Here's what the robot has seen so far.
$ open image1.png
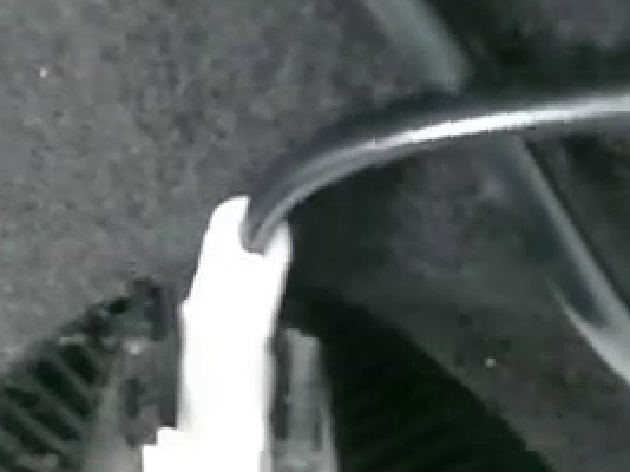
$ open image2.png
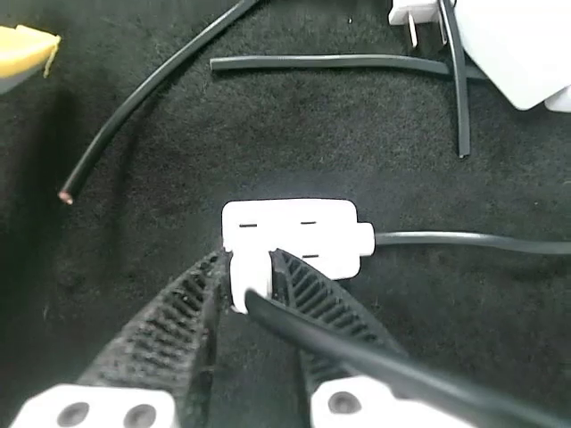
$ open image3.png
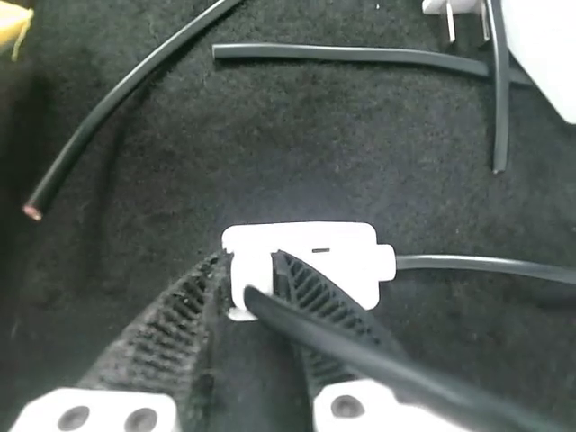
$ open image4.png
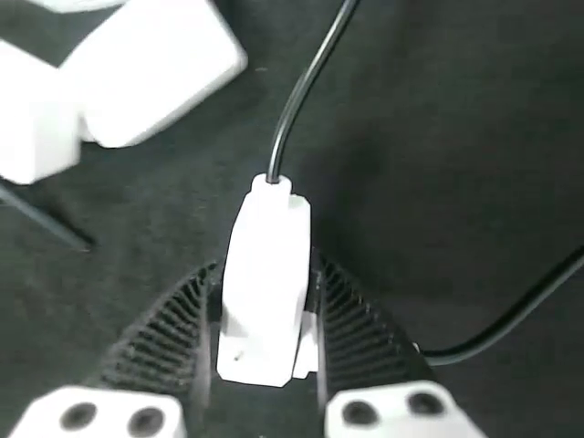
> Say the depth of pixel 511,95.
The depth is 0.139 m.
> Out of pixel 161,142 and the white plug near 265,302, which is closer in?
The white plug near 265,302 is closer to the camera.
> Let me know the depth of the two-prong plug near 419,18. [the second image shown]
0.171 m, roughly.
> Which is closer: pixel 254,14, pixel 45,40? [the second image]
Looks like pixel 45,40.
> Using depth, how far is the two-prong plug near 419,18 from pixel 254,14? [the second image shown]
Estimated: 0.069 m.
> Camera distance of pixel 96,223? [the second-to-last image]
It's 0.142 m away.
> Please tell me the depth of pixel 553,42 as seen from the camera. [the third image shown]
Close to 0.134 m.
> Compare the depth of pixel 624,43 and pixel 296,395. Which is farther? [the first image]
Farther: pixel 296,395
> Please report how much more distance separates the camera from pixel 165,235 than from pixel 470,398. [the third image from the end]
By about 0.090 m.
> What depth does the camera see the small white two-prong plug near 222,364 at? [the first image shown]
It's about 0.119 m away.
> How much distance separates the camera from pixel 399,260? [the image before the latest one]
Around 0.145 m.
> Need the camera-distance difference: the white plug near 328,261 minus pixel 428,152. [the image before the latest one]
Roughly -0.024 m.
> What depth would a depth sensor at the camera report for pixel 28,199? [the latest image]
Approximately 0.153 m.
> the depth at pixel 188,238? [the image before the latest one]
Its depth is about 0.143 m.
